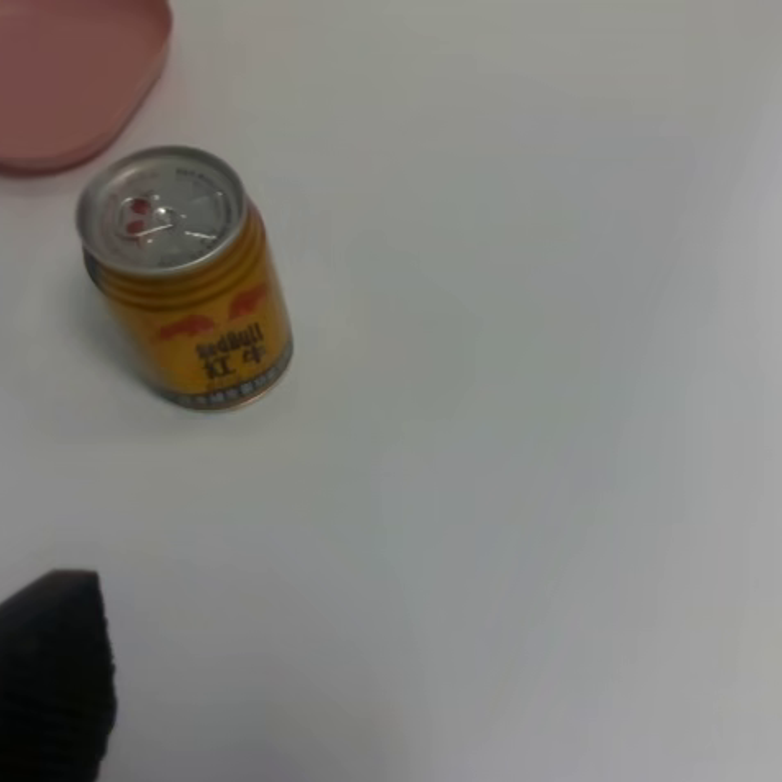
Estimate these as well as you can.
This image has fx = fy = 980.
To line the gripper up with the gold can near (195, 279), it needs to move 10.1 cm to the left.
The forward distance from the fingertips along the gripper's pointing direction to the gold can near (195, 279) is 24.2 cm.
